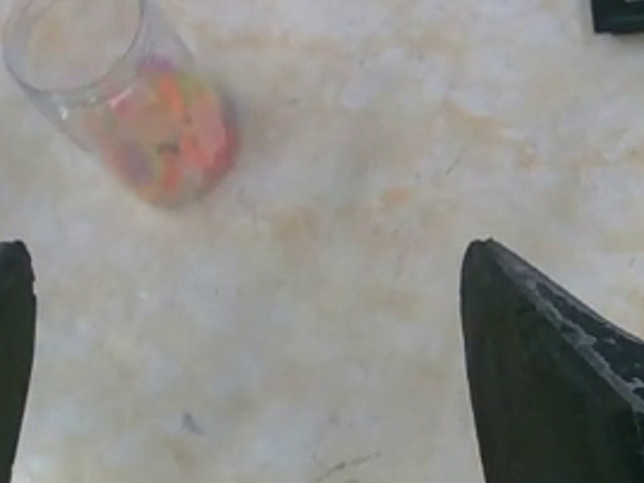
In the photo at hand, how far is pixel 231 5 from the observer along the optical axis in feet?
1.723

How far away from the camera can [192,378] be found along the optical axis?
0.465 m

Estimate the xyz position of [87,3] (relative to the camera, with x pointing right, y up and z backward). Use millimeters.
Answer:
(-94, 95, -405)

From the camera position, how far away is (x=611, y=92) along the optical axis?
464 mm

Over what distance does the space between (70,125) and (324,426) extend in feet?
0.537

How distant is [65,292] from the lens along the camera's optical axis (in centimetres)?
49.3

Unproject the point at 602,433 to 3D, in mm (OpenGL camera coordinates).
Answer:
(24, -16, -92)

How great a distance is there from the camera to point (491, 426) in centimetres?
13.3

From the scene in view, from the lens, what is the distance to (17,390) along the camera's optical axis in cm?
14.0

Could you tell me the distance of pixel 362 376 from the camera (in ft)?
1.473

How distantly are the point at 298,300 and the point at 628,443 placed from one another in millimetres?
382

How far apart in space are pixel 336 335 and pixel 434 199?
7.4cm

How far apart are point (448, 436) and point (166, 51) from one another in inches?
7.59

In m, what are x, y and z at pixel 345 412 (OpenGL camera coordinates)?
(0.009, -0.070, -0.446)

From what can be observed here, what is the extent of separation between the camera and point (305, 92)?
49.9 cm

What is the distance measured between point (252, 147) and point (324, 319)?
0.304 feet

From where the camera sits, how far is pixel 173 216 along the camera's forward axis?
19.43 inches
